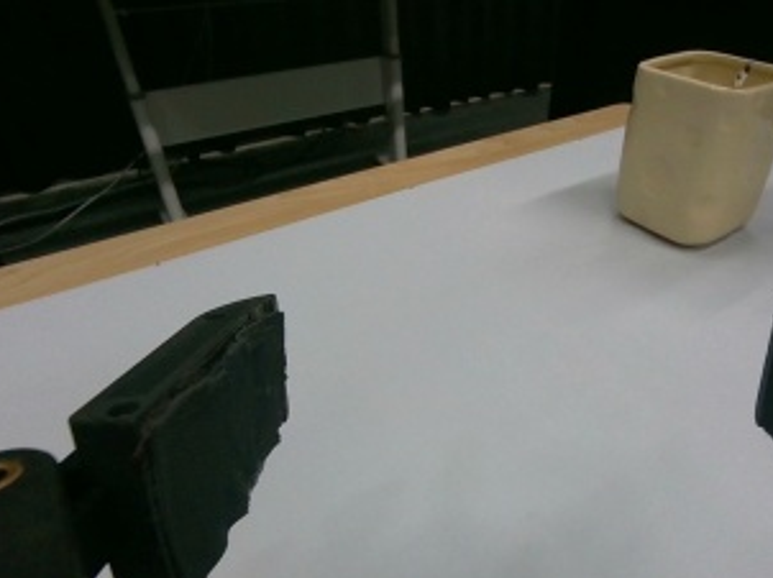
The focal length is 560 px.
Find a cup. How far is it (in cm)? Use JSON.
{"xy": [705, 147], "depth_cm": 34.4}
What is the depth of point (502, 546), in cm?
21.3
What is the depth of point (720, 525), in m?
0.221
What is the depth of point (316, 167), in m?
2.023
